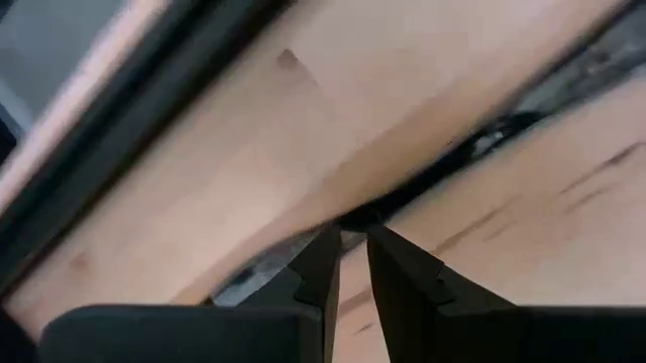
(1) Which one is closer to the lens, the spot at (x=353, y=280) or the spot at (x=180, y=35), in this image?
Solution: the spot at (x=180, y=35)
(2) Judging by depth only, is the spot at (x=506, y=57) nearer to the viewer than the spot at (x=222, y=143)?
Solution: yes
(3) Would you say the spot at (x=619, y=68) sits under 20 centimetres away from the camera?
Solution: yes
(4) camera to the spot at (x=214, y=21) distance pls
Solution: approximately 9.9 centimetres
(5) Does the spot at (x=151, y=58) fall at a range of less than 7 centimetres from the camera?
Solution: no
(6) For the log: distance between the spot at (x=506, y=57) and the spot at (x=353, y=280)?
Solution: approximately 9.0 centimetres
